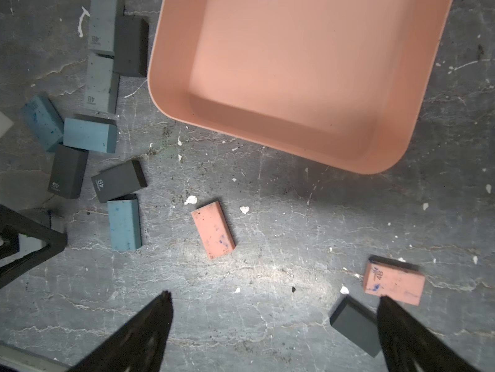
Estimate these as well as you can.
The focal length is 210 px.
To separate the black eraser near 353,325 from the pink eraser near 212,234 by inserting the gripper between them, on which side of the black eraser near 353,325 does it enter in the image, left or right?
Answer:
left
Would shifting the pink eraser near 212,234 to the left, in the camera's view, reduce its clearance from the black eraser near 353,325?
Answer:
no
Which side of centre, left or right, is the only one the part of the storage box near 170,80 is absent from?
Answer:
right
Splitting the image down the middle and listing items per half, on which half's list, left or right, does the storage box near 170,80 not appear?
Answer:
right
